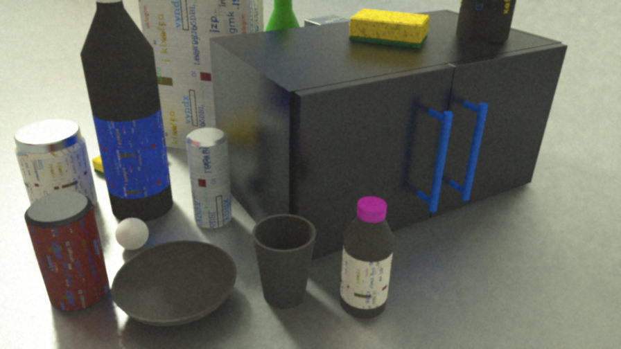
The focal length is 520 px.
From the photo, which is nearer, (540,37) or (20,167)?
(20,167)

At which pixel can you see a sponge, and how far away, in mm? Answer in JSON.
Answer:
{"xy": [389, 28], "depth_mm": 704}

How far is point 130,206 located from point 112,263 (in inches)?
3.70

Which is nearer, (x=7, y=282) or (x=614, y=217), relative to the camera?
(x=7, y=282)

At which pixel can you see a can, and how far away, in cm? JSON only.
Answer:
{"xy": [68, 250], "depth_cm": 53.7}

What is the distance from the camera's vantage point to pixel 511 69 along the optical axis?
697 millimetres

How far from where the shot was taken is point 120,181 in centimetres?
69.9

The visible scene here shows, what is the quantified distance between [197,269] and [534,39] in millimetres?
579

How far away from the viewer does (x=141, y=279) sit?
0.611 metres

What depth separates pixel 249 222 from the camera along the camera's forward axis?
0.738m

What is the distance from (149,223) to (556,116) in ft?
2.826

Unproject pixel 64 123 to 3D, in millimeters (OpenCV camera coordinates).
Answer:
(-344, -71, 723)

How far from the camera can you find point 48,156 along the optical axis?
2.218 feet

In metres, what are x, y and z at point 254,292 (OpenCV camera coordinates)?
(-0.066, 0.140, 0.613)

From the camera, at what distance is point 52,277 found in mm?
551

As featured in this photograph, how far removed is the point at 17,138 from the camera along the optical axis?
0.679m

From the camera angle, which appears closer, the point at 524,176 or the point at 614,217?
the point at 614,217

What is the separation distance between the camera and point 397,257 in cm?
67.5

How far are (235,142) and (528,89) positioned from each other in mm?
423

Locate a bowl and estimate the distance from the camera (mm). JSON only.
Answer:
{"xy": [174, 282], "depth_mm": 619}
